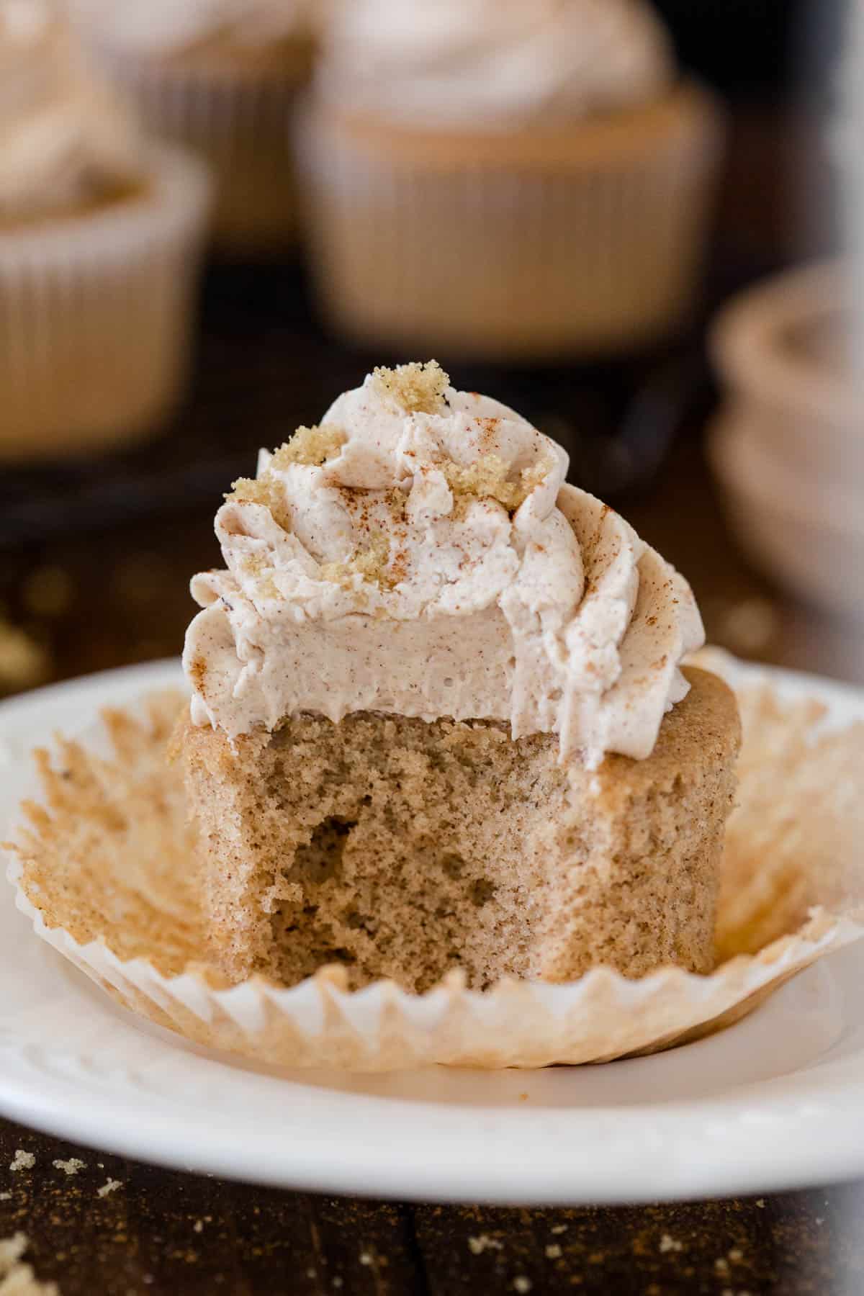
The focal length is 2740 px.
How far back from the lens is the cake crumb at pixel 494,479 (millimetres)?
275
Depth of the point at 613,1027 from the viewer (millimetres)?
262
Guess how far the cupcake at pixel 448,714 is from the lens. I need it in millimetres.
278
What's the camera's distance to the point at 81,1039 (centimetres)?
26.4
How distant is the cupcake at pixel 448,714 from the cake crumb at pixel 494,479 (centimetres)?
2.4
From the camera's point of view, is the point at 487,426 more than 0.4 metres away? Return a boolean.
false
